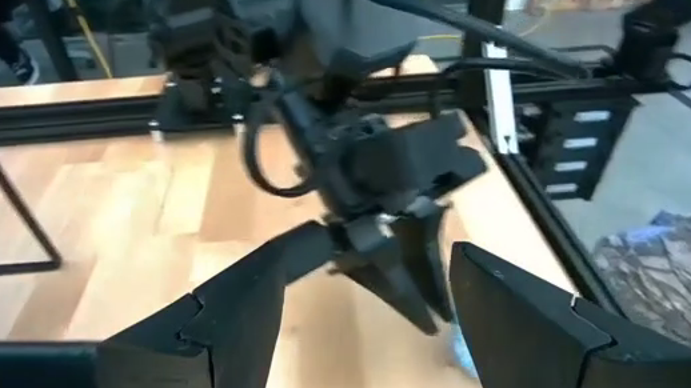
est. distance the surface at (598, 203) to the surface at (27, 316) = 179.9 centimetres.
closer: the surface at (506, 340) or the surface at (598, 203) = The surface at (506, 340).
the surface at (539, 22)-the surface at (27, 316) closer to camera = The surface at (27, 316).
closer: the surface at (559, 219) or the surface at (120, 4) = The surface at (559, 219).
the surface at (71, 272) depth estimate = 38.9 centimetres.
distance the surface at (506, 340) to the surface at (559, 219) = 39.4 centimetres.
